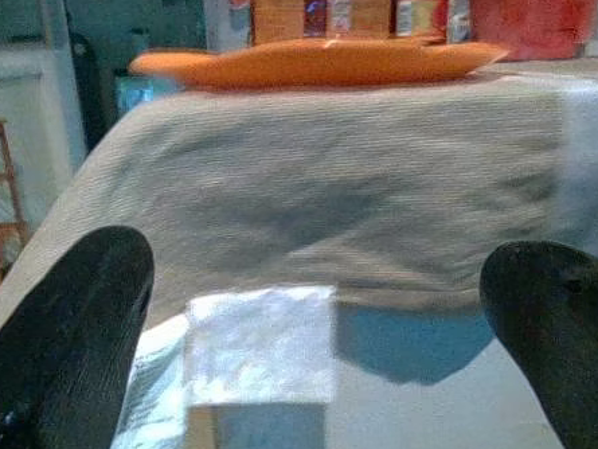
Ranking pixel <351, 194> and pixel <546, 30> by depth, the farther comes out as pixel <546, 30>.
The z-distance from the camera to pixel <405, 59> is 24 cm.
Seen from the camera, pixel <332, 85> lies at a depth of 24 cm.
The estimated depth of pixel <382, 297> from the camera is 26 cm.
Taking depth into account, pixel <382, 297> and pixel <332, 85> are 10 cm apart.
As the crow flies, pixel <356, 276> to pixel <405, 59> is 10 cm.
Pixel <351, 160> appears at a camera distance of 23 cm.
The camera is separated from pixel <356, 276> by 25 cm.
